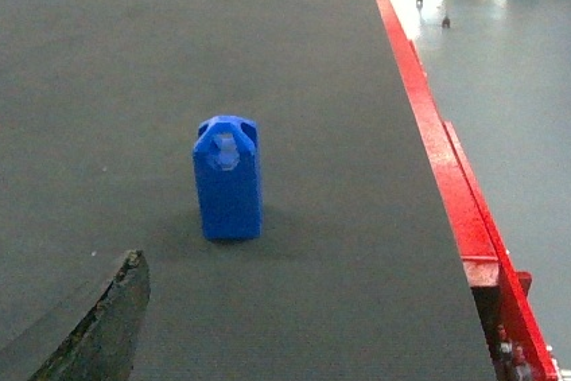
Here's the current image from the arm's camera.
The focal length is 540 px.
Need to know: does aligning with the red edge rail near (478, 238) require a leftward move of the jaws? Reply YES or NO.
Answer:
NO
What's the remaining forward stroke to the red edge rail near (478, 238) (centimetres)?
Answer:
26.7 centimetres
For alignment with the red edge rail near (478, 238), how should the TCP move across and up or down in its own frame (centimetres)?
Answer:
right 11.8 centimetres, down 21.5 centimetres
